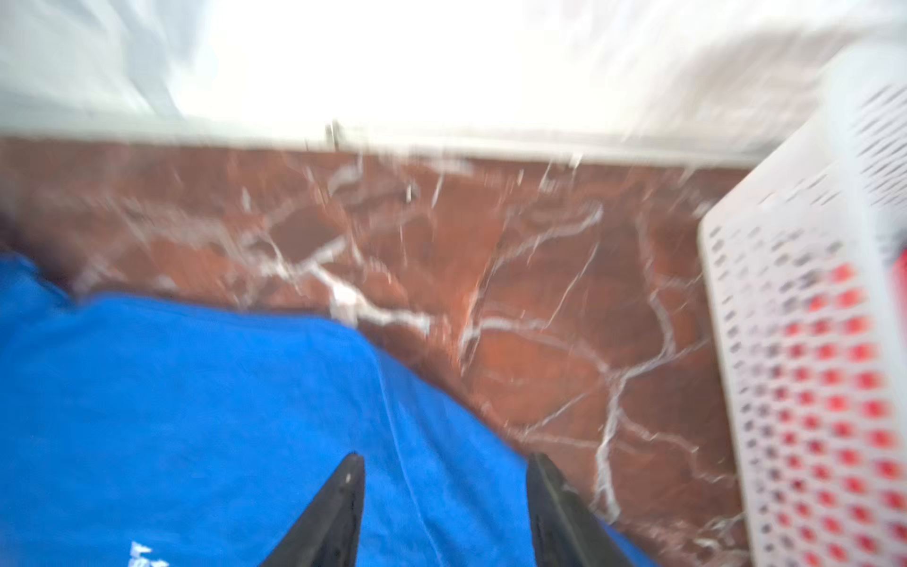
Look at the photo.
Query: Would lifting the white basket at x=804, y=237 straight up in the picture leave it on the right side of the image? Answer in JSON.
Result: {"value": "yes"}
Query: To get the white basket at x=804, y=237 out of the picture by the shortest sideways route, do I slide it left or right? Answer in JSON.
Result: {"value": "right"}
